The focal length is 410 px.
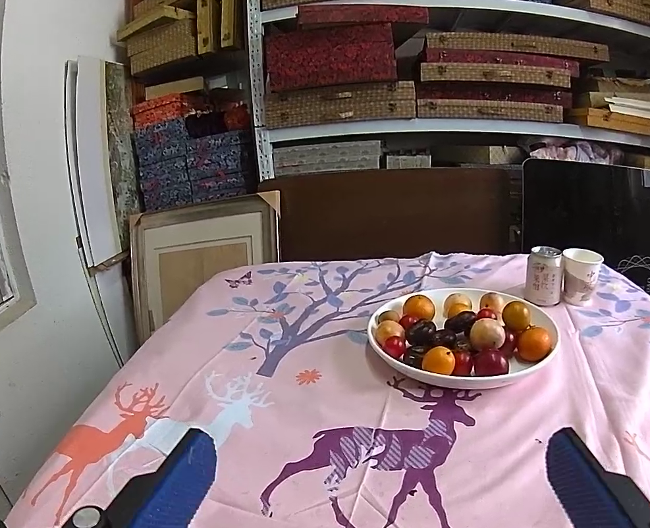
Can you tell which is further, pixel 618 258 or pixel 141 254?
pixel 141 254

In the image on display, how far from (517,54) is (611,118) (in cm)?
41.3

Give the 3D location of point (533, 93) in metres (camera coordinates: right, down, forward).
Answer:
(0.732, -0.655, 1.256)

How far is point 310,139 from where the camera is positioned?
147.8 cm

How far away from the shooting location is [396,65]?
1283 mm

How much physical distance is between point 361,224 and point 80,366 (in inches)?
47.00

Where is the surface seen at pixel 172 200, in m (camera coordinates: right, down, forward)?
(-0.659, -0.286, 1.660)

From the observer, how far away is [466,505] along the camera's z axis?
0.913 ft

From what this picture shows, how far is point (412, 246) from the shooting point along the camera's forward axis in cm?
142.4

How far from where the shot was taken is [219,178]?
5.249 feet

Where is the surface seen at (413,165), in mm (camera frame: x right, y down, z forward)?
(312, -364, 1428)

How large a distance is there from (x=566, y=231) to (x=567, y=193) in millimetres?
133

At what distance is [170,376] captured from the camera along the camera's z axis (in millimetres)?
520

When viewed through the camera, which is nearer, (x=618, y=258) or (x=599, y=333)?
(x=599, y=333)

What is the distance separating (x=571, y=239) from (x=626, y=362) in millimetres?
955

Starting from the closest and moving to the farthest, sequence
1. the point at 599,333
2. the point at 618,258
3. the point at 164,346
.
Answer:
the point at 599,333
the point at 164,346
the point at 618,258

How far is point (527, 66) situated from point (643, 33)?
0.595 metres

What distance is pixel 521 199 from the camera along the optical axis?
1319 mm

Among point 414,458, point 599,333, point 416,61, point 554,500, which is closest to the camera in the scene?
point 554,500

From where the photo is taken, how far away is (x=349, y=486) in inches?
12.65

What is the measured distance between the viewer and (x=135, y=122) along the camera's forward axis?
1599 millimetres

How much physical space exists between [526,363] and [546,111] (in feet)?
3.798
